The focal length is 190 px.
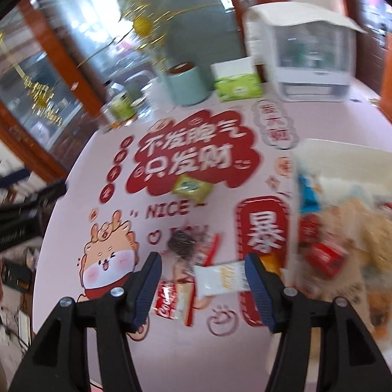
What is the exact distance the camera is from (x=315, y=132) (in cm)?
34.0

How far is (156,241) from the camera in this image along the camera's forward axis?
1.052 ft

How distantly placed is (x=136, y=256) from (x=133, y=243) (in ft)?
0.10

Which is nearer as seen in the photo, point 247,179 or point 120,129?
point 247,179

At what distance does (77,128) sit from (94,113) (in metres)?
1.02

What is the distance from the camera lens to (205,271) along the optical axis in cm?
24.8

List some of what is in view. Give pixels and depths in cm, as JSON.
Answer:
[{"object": "pink printed worktop", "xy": [337, 120], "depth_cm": 33.9}]

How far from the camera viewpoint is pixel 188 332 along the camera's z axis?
217 mm

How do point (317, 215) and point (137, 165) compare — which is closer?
point (317, 215)

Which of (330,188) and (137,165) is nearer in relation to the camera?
(330,188)

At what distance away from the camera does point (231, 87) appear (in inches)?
18.06

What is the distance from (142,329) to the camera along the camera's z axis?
23.6 cm

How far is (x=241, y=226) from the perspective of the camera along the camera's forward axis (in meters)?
0.28

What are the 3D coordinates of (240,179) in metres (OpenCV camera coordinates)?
(0.083, -0.032, 0.335)

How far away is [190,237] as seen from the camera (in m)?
0.30

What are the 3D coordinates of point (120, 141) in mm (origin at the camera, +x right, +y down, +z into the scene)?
(-261, -190, 578)

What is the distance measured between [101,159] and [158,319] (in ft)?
1.71

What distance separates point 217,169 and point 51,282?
0.54 m
